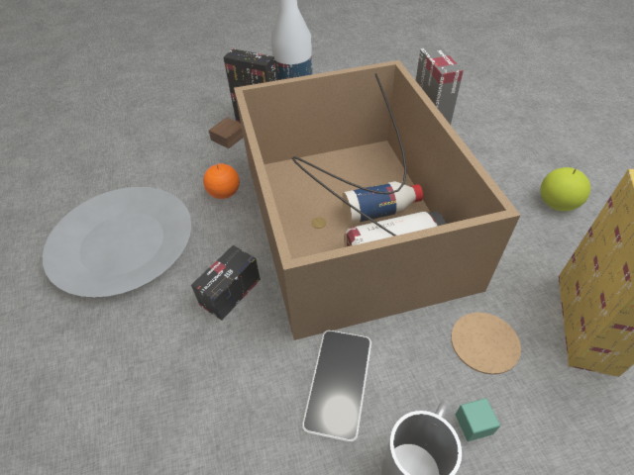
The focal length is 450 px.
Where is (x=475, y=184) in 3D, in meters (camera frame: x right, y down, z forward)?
(0.219, -0.073, 0.619)

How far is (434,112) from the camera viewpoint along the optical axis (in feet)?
2.298

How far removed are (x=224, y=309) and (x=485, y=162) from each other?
1.878 ft

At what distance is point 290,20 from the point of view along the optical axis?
0.803 metres

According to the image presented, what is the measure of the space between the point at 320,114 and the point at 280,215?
20.6cm

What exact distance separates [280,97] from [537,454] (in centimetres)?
65.2

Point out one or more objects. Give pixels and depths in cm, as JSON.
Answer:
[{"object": "coaster", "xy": [485, 343], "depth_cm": 62.4}, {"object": "phone", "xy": [338, 387], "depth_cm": 58.6}, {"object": "mug", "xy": [423, 445], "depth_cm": 53.1}, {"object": "block", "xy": [226, 133], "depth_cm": 91.9}]

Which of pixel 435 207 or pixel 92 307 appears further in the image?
pixel 435 207

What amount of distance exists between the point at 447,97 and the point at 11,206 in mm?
819

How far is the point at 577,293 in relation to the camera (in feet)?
2.020

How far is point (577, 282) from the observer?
24.49 inches

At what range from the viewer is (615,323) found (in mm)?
511

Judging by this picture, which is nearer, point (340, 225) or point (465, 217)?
point (465, 217)

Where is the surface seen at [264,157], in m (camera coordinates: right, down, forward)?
(-0.103, -0.156, 0.875)

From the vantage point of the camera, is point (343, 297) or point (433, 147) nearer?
point (343, 297)

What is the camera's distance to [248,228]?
2.570 ft

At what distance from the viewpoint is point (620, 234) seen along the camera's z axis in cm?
52.2

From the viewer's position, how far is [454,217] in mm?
705
